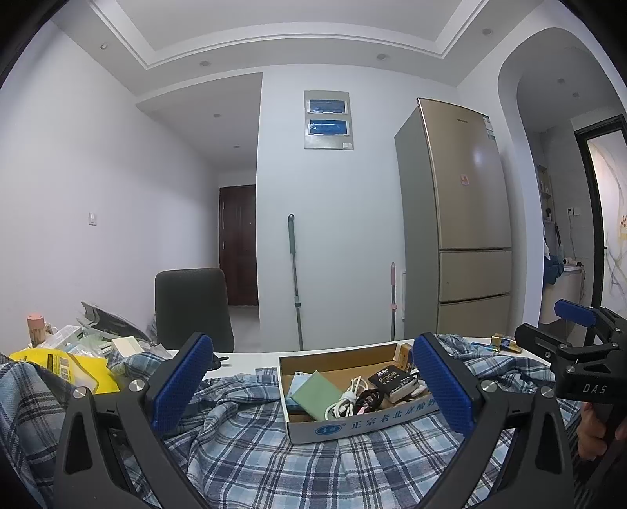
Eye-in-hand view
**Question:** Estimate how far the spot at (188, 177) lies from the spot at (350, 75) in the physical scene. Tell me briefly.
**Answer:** Somewhere around 2.47 metres.

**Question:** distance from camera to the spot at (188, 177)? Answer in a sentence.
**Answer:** It's about 2.84 metres away.

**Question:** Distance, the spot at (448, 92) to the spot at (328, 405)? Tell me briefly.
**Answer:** roughly 2.40 metres

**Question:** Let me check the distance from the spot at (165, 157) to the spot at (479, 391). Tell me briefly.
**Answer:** 3.05 metres

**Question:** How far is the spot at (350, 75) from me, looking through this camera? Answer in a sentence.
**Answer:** It's 1.45 metres away.

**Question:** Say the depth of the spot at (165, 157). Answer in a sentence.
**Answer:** It's 2.20 metres away.

